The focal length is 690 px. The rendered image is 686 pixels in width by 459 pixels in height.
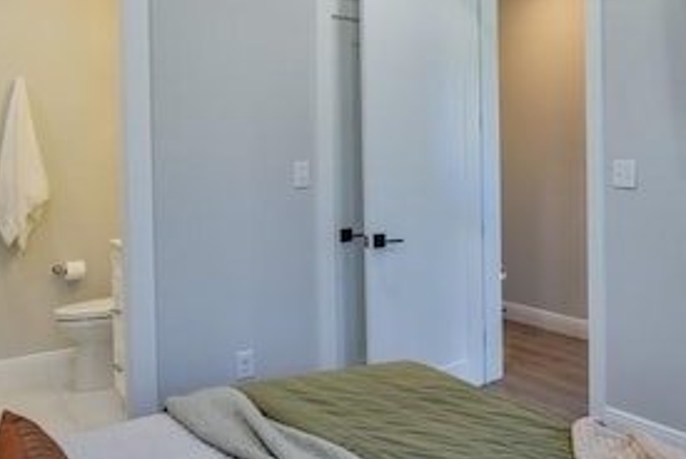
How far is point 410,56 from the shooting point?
323 centimetres

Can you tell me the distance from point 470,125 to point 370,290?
3.35ft

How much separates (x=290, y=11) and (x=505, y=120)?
2522 millimetres

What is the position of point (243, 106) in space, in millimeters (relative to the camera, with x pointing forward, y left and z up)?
(3057, 400, 540)

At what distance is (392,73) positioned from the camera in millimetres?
3162

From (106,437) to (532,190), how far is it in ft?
12.5

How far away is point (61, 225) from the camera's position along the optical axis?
434 centimetres

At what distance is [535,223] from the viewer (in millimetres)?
5034

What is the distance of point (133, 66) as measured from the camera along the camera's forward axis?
280 centimetres

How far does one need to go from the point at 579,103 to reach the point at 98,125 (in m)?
3.05

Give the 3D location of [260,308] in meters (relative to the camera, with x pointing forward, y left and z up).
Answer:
(3.15, 0.32, -0.33)

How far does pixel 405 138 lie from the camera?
3236 mm

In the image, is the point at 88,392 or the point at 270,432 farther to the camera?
the point at 88,392

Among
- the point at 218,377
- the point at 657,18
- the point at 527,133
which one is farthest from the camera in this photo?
the point at 527,133

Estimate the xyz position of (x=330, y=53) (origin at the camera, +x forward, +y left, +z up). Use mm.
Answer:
(3258, 38, 835)

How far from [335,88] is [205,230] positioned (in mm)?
887

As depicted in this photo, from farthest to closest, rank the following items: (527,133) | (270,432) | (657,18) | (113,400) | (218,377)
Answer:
(527,133) > (113,400) > (218,377) > (657,18) > (270,432)

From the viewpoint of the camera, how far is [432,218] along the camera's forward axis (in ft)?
11.2

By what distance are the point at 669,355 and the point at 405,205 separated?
4.41 feet

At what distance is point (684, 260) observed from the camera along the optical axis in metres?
2.53

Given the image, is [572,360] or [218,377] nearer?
[218,377]

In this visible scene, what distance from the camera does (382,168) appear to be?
3.16 m
